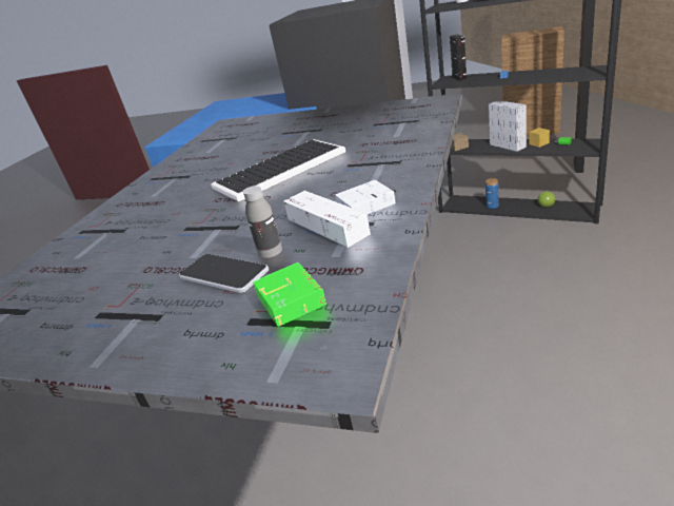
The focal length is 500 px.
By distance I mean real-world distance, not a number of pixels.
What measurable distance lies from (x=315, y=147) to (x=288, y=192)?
21.7 centimetres

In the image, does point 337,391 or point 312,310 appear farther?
point 312,310

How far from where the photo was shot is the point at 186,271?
0.849 m

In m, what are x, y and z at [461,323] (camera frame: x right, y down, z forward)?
(0.466, 0.262, 1.886)

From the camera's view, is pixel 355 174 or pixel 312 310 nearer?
pixel 312 310

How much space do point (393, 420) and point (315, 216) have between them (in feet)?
3.056

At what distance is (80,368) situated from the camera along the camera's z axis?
692 millimetres

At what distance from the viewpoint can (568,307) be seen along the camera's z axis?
6.073 ft

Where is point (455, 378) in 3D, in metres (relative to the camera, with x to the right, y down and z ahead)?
(0.390, 0.414, 1.662)

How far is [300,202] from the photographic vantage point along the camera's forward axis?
920mm

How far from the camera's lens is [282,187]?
1107 mm

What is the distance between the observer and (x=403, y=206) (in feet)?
3.025

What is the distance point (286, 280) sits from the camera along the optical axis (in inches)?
28.69

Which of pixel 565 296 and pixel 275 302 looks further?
pixel 565 296

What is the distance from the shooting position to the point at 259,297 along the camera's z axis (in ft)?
2.440

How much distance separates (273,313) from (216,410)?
144mm

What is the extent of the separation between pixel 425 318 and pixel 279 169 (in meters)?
1.022
